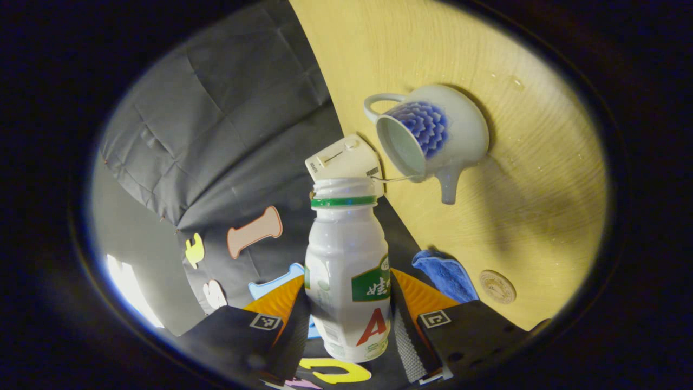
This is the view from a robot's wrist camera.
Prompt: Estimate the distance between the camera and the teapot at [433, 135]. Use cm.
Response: 9.2

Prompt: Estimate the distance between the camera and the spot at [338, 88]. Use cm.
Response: 35.7

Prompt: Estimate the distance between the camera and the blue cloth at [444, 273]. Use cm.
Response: 35.5

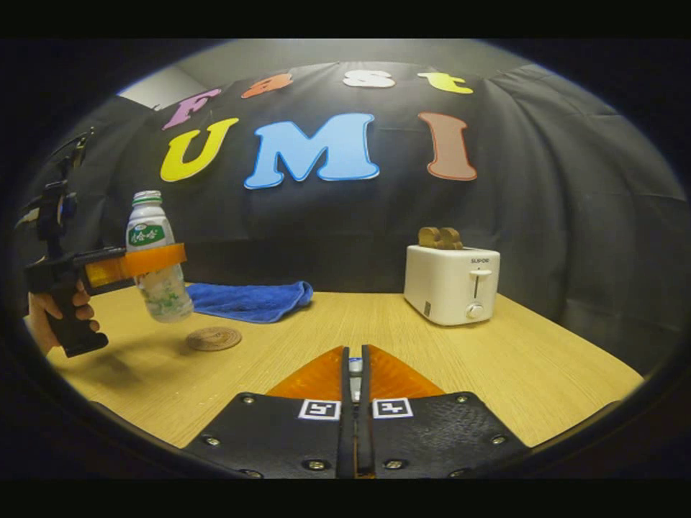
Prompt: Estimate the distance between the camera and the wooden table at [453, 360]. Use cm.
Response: 24.6

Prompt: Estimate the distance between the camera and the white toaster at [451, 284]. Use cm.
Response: 34.5

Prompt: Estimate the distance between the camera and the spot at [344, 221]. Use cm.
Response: 55.5

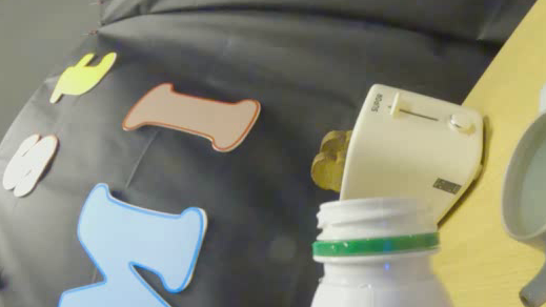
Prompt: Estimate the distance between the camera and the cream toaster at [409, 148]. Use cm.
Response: 37.0

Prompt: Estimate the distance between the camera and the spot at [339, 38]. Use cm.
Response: 76.0

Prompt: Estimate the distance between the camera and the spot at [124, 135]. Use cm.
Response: 73.5

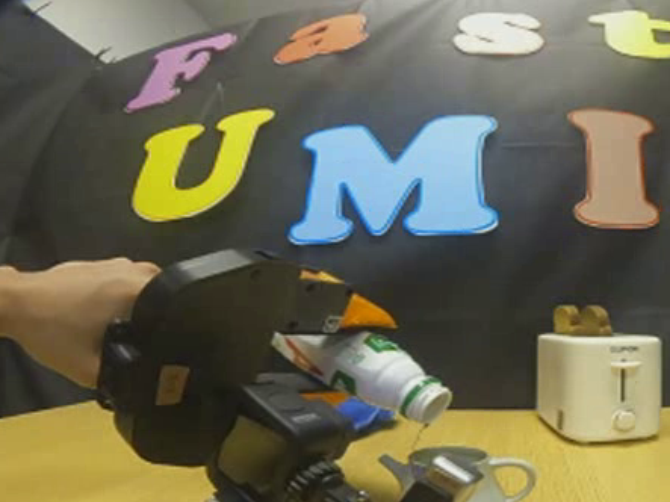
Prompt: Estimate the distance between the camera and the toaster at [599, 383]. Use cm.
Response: 45.0

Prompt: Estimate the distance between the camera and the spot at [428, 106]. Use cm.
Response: 83.3

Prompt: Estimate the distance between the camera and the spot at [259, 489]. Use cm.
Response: 19.5

